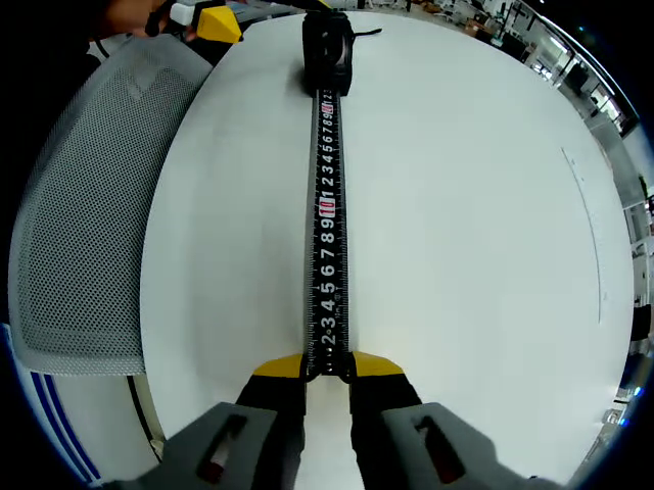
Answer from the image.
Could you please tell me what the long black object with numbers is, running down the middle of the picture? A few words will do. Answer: A tape measure
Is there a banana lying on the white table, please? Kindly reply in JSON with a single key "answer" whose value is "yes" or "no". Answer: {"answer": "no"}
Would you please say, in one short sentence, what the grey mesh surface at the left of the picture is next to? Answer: The grey mesh surface is next to the white table.
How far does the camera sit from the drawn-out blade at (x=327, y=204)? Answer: 12.8 centimeters
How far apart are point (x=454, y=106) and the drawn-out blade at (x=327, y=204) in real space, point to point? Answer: 19.8 centimeters
